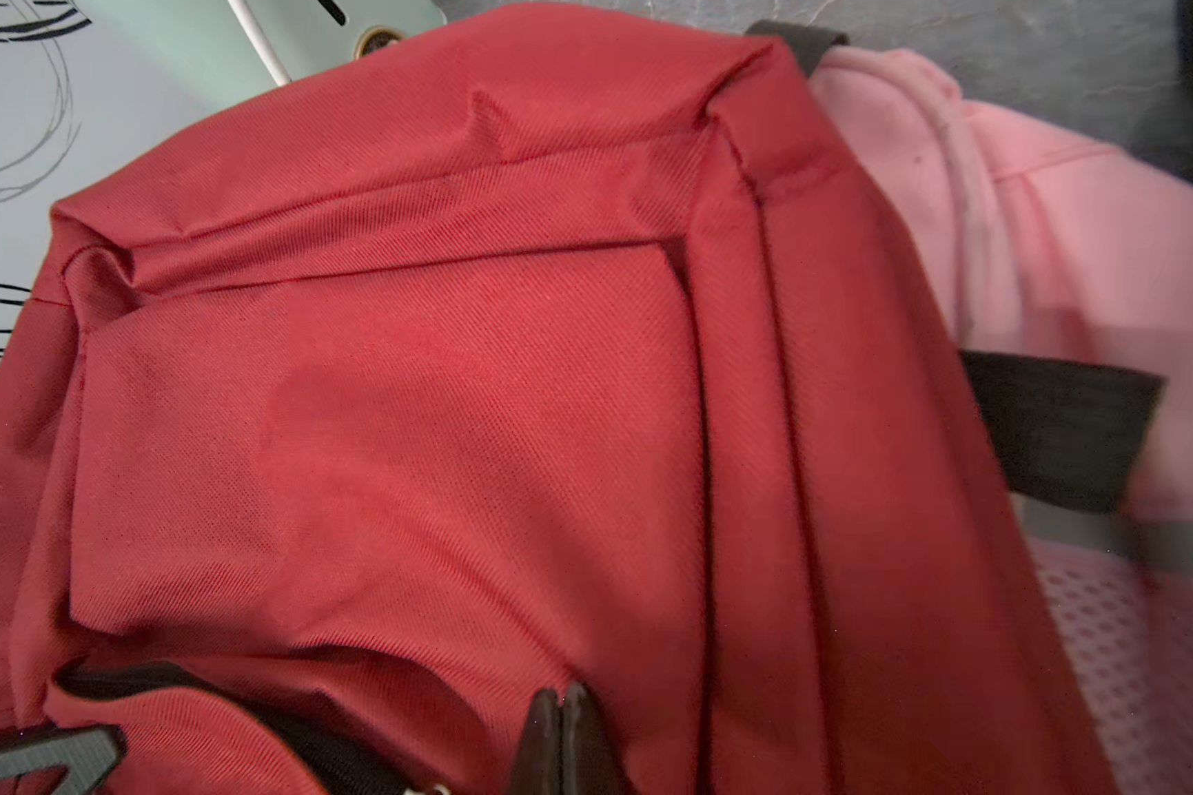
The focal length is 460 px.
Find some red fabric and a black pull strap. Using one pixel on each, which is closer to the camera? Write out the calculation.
Red fabric: pixel (476, 397), depth: about 11.2 cm
Black pull strap: pixel (1065, 414), depth: about 8.1 cm
Comparison: 8.1 < 11.2
Closer: black pull strap
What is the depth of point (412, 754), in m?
0.11
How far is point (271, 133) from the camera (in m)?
0.13
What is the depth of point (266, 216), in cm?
14.0
